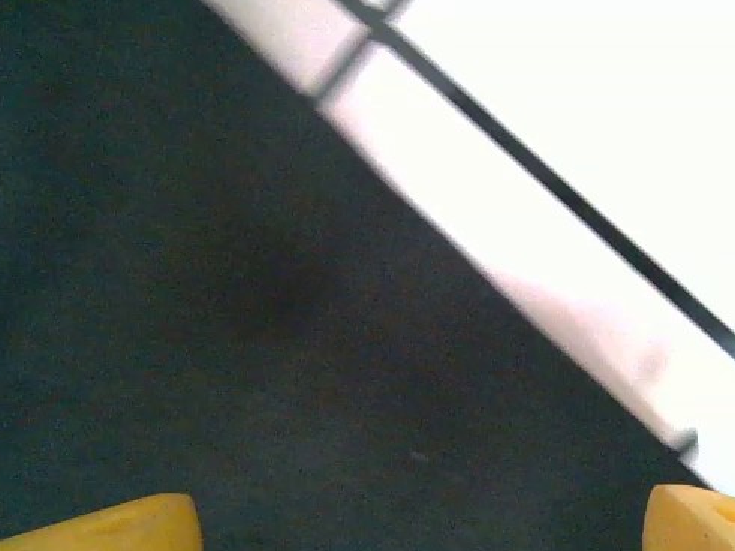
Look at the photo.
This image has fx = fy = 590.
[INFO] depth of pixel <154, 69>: 12.7 cm.
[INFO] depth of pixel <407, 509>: 12.1 cm.
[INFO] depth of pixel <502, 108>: 11.2 cm.
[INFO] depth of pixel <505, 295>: 11.4 cm.
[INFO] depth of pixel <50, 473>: 14.1 cm.
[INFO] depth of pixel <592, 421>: 11.1 cm.
